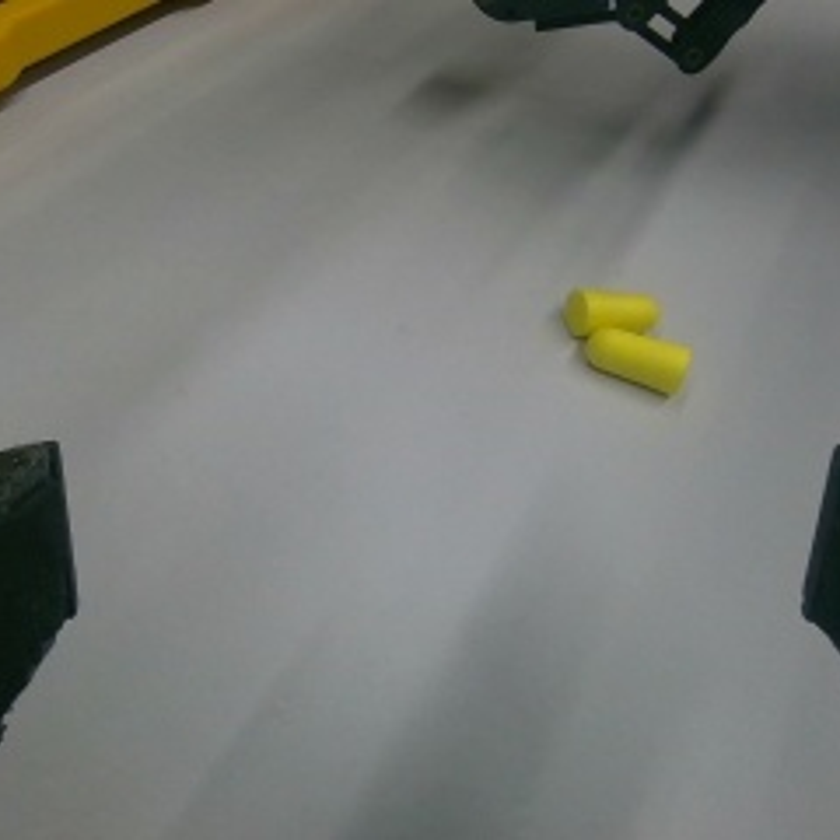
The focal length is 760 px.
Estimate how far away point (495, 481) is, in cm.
17.5
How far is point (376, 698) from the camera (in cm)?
14.2
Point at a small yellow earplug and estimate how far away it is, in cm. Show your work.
Location: (645, 358)
Edges: (590, 342), (683, 373)
Size in the image = √((683 - 590)² + (373 - 342)²) = 98 px
Real size ≈ 2.4 cm
Distance = focal length · real size / size in the image = 760 · 2.4 / 98 = 18.6 cm
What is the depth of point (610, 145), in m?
0.268
